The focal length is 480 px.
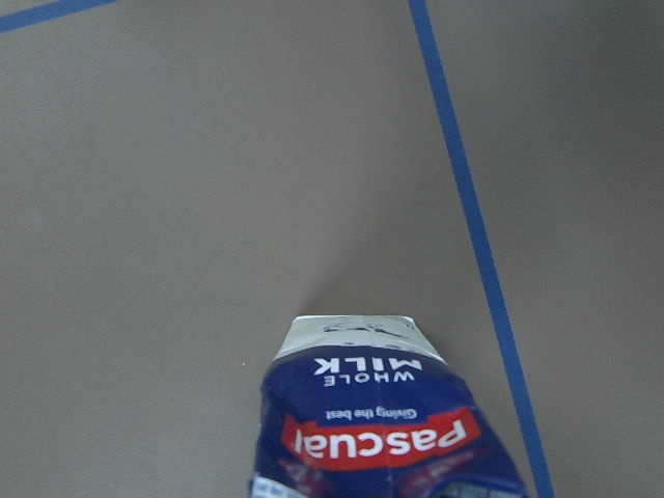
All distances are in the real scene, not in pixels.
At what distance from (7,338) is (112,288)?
2.96 inches

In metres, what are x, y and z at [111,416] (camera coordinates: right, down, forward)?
(-0.144, 0.107, 0.313)

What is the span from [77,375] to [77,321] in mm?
35

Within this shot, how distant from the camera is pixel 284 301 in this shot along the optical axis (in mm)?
314

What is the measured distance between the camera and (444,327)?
0.310 meters

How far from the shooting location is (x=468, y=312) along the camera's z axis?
12.22 inches

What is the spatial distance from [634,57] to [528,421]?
9.81 inches

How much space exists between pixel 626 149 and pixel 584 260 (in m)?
0.078

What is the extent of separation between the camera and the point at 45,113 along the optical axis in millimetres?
318

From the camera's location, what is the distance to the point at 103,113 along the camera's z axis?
1.047ft

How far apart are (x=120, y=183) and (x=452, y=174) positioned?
0.218 m

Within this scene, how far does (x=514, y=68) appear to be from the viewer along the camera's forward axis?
0.321 m

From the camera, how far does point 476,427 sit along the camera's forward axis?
0.512 feet

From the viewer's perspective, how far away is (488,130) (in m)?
0.319

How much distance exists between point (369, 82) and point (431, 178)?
0.075 meters

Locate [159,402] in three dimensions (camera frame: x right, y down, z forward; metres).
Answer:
(-0.113, 0.098, 0.314)

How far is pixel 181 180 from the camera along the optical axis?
0.318 m

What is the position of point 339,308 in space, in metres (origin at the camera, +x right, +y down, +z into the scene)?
(0.005, 0.037, 0.312)
